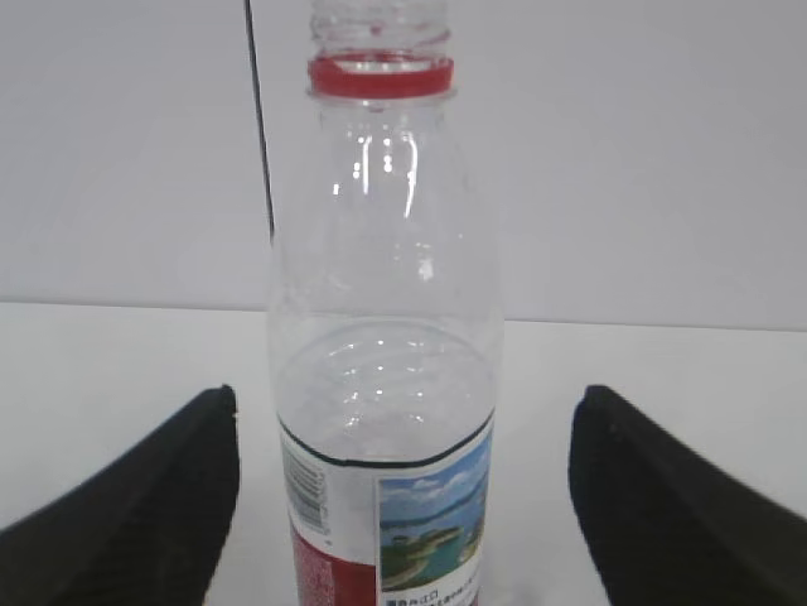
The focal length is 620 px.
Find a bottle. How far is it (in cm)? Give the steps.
Position in the image: (405, 232)
Endpoints: (270, 303), (498, 303)
Apparent size = 498 - 270 = 228 px
Physical size: about 16.6 cm
Depth = focal length * physical size / apparent size = 620 * 16.6 / 228 = 45.1 cm
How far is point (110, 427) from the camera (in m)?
0.346
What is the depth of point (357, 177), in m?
0.401
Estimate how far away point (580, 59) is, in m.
0.359
